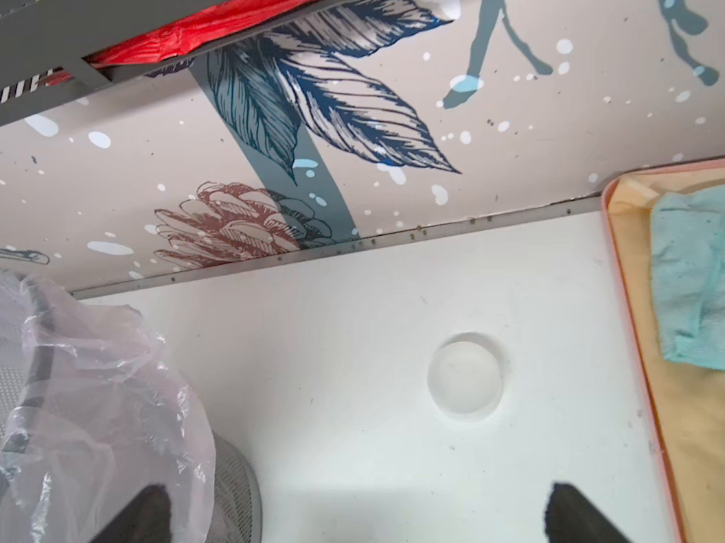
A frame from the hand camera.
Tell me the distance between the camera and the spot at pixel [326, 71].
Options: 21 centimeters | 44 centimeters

44 centimeters

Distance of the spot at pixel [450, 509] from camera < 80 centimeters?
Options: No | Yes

Yes

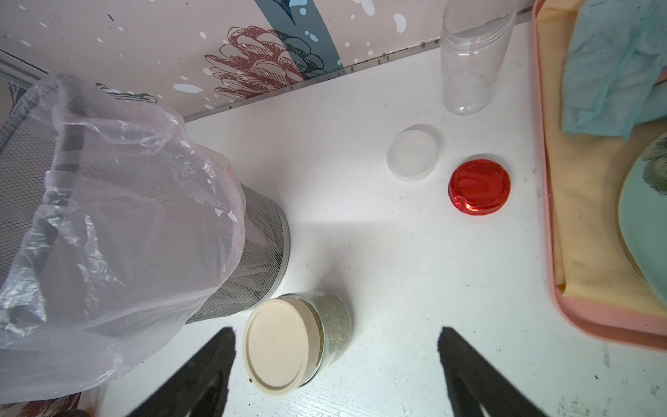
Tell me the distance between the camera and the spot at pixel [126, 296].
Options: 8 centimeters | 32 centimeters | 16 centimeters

16 centimeters

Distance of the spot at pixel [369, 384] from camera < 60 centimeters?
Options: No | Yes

Yes

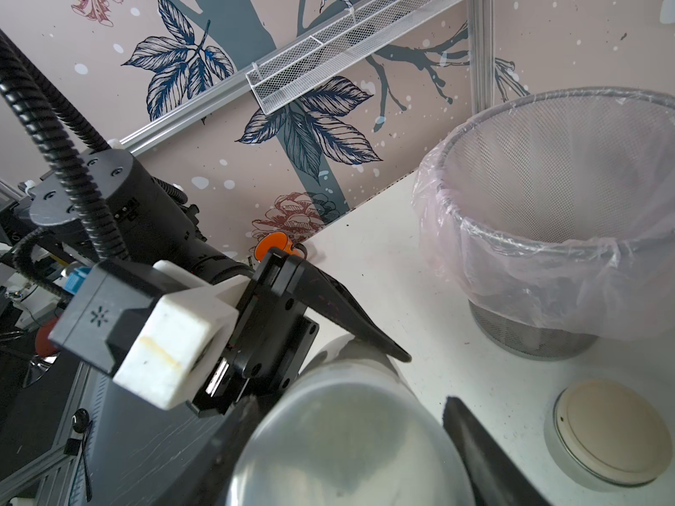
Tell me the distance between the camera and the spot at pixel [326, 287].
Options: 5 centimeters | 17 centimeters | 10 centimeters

17 centimeters

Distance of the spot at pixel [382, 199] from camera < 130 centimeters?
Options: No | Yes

Yes

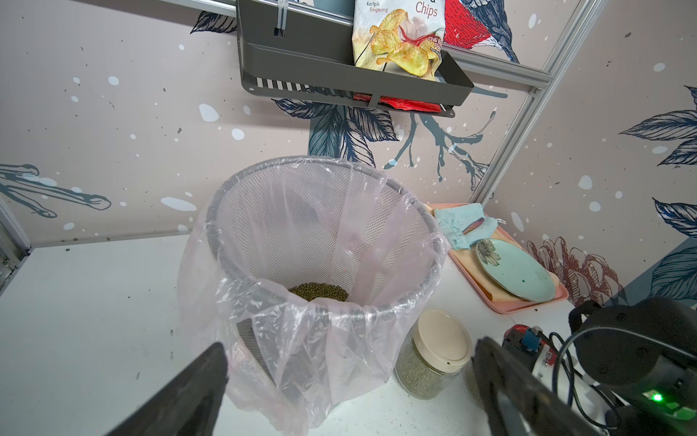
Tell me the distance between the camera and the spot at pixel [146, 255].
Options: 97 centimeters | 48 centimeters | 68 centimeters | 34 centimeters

48 centimeters

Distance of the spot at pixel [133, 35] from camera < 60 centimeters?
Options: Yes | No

Yes

